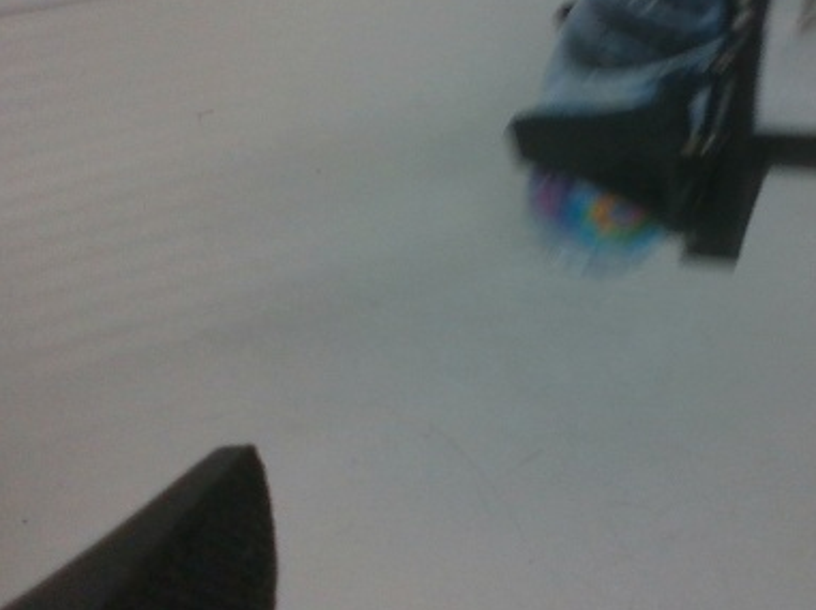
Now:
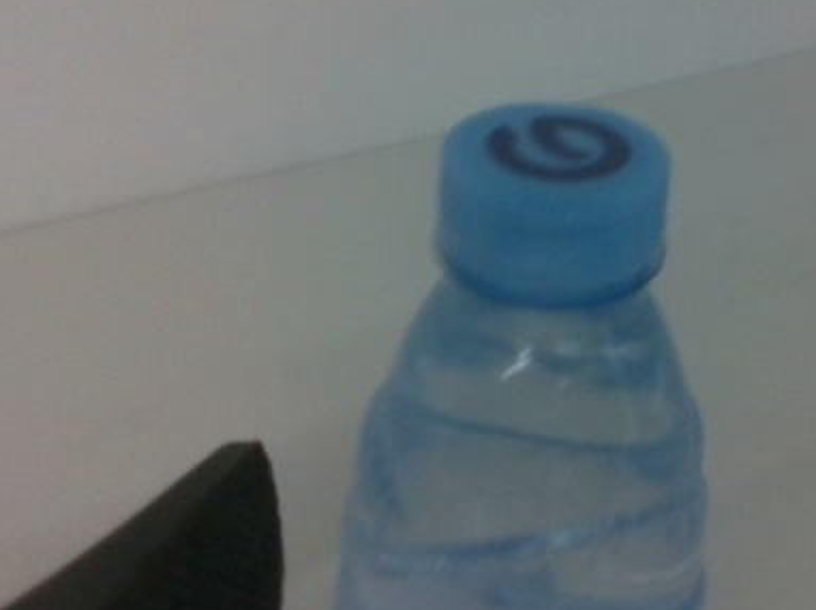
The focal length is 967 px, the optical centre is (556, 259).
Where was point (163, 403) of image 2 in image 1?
[446, 110]
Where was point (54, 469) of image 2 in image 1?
[390, 143]
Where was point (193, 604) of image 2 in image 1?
on the gripper
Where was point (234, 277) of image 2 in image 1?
[483, 24]
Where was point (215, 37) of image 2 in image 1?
out of view
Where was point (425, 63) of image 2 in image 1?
out of view
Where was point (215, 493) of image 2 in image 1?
on the gripper
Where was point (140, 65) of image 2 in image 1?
out of view
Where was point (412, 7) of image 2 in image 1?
out of view
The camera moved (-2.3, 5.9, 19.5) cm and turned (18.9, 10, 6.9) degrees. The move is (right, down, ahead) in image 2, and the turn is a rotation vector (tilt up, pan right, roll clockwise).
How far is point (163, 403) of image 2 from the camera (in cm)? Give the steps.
Same point in image 1: (446, 110)
Lens distortion: small
With the camera's turn undone = (446, 110) rotated by (-18.9, -10, -6.9) degrees = (269, 458)
Disparity in x = 269 - 163 = 106 px
Pixels from centre = 269 - 556 = -287 px
Depth = (focal length * move right - pixels from centre * move ahead) / disparity = (967 * (-2.3) - (-287) * 19.5) / 106 = (-2224.1 - (-5596.5)) / 106 = 3372.4 / 106 = 31.8 cm
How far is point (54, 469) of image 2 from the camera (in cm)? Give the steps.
Same point in image 1: (390, 143)
Lens distortion: small
With the camera's turn undone = (390, 143) rotated by (-18.9, -10, -6.9) degrees = (209, 501)
Disparity in x = 209 - 54 = 155 px
Pixels from centre = 209 - 556 = -347 px
Depth = (focal length * move right - pixels from centre * move ahead) / disparity = (967 * (-2.3) - (-347) * 19.5) / 155 = (-2224.1 - (-6766.5)) / 155 = 4542.4 / 155 = 29.3 cm
